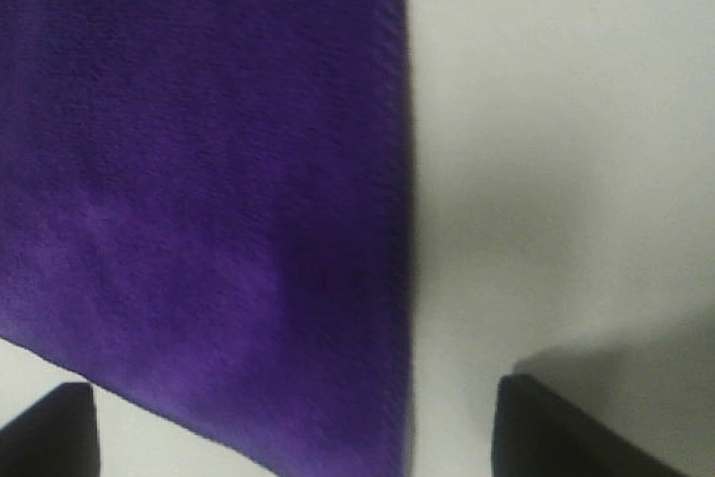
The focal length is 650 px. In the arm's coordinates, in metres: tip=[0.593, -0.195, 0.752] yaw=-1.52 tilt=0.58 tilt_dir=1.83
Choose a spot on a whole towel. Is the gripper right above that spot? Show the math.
Whole towel: at (143, 160)
Where the gripper would land: (354, 361)
Offset right in the picture: about -0.065 m
Offset up in the picture: about 0.029 m
Picture right, in the arm's axes = (cos(yaw), sin(yaw)) = (cos(-1.52), sin(-1.52)) = (0.051, -0.999)
Picture up, in the arm's axes = (-sin(yaw), cos(yaw)) = (0.999, 0.051)
Move = offset right * picture right + offset up * picture up = -0.065 * (0.051, -0.999) + 0.029 * (0.999, 0.051) = (0.026, 0.066) m
New position = tip + move = (0.593, -0.195) + (0.026, 0.066) = (0.619, -0.129) m
Distance to move = sqrt(0.026^2 + 0.066^2) = 0.071 m
Lined up (within 0.02 m)? 0.071 >= 0.02, so no
